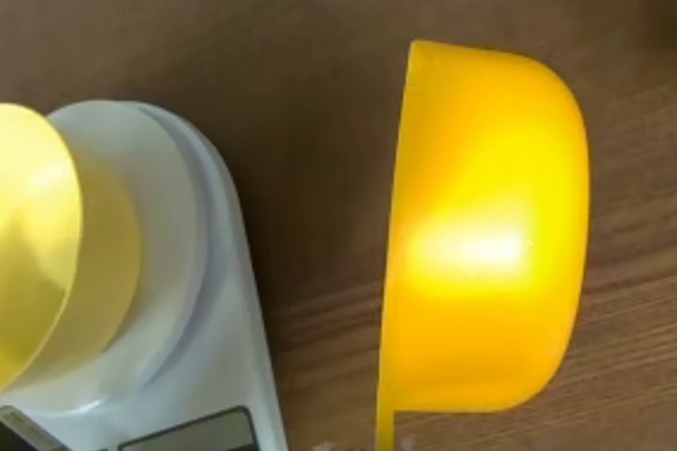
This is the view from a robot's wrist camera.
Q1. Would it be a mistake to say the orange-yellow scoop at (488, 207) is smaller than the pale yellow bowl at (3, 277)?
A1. No

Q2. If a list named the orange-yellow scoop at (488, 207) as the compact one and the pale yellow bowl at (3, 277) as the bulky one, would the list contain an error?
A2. No

